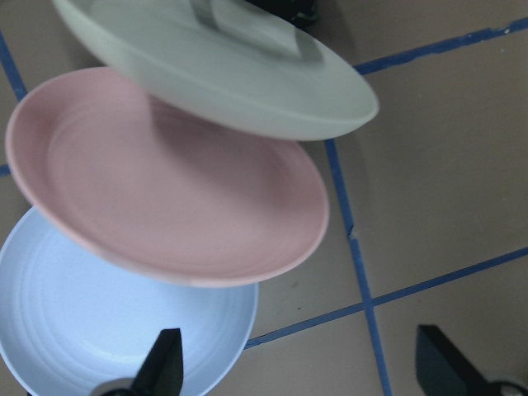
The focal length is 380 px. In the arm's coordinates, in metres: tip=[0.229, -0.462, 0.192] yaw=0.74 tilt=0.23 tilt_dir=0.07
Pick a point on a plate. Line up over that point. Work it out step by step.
Plate: at (83, 319)
Where the gripper would land: (270, 277)
Offset right in the picture ≈ -0.134 m
Offset up in the picture ≈ -0.073 m
Picture right, in the arm's axes = (cos(yaw), sin(yaw)) = (cos(0.74), sin(0.74)) = (0.738, 0.674)
Picture up, in the arm's axes = (-sin(yaw), cos(yaw)) = (-0.674, 0.738)
Move = offset right * picture right + offset up * picture up = -0.134 * (0.738, 0.674) + (-0.073) * (-0.674, 0.738) = (-0.050, -0.144) m
Target = tip + move = (0.229, -0.462) + (-0.050, -0.144) = (0.179, -0.606) m
Length of the move = sqrt((-0.050)^2 + (-0.144)^2) = 0.152 m
Lined up already (within 0.02 m)? 0.152 >= 0.02, so no
